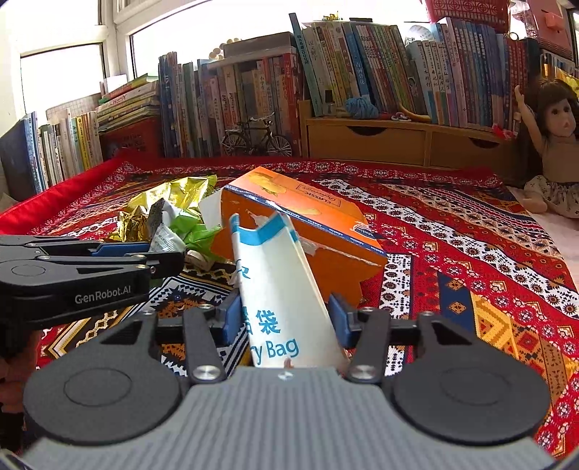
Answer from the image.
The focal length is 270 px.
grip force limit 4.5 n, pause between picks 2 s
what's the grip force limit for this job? the grip force limit is 4.5 n.
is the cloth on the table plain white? no, it's patterned and mostly red
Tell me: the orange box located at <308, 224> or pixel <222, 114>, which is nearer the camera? The orange box located at <308, 224> is nearer the lens.
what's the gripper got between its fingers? it seems to be holding a whitish packet or wrapper with blue printing on it.
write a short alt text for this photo a robot gripper works over a patterned red cloth with wrappers on it and rows of books behind.
